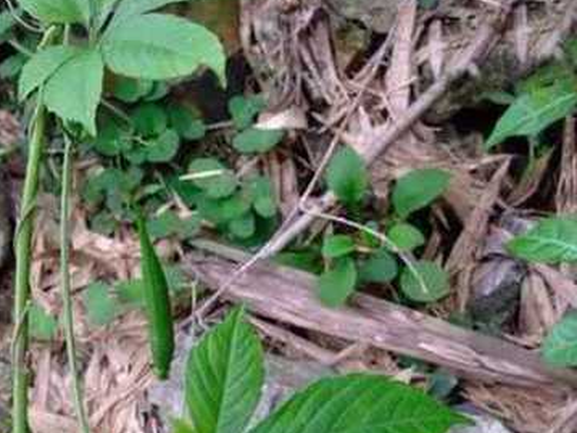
Operator: whats closer to the camera the green plant at x=377, y=240 or the thin green stem at x=70, y=301
Robot: The thin green stem
Operator: How distant is the thin green stem at x=70, y=301 from the green plant at x=377, y=240? Use cm.
Robot: 24.0 centimetres
